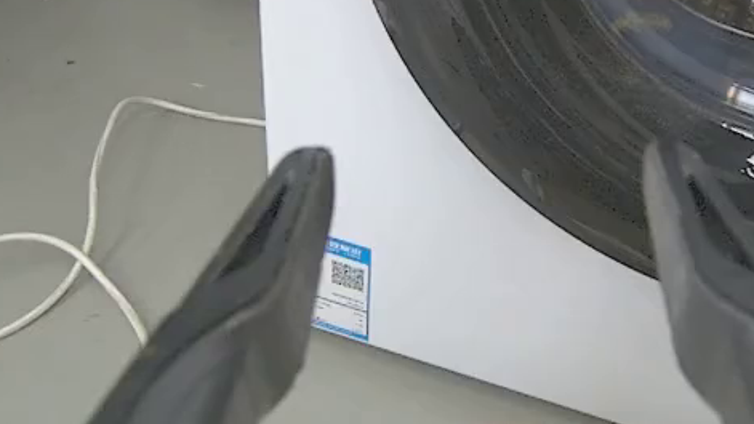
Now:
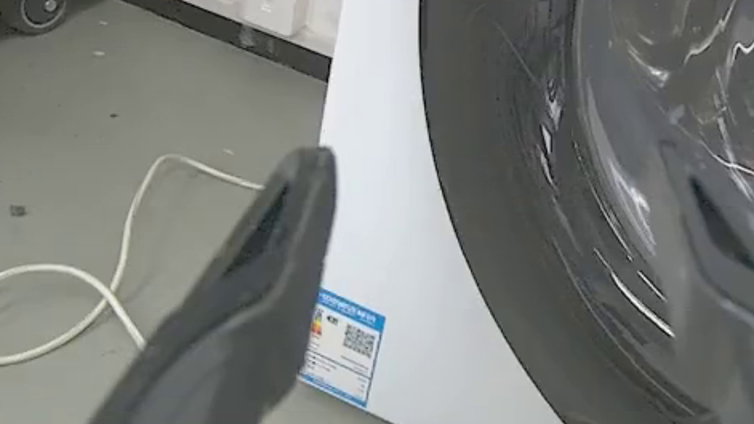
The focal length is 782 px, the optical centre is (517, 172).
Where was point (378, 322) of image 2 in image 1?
[364, 255]
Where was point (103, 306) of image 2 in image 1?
[78, 269]
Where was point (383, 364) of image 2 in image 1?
[376, 296]
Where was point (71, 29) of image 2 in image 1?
out of view
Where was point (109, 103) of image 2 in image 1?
[60, 51]
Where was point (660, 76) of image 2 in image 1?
out of view
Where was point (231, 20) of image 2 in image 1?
out of view
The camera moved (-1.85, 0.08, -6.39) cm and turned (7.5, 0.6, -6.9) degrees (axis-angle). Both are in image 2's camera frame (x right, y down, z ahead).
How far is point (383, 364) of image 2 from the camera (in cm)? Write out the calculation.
Same point in image 1: (376, 296)
Lens distortion: small
Without the rotation = (376, 296) rotated by (-7.5, -0.6, 6.9) degrees = (343, 385)
Parallax in x = 343 - 383 = -40 px
Pixels from centre = 343 - 517 = -174 px
Depth = (focal length * move right - pixels from centre * move ahead) / parallax = (782 * (-1.85) - (-174) * (-6.39)) / (-40) = (-1446.7 - 1111.86) / (-40) = -2558.56 / (-40) = 64.0 cm
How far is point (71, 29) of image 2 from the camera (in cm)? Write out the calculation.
Same point in image 1: out of view, so can't triangulate
Estimated depth ~ 115.0 cm
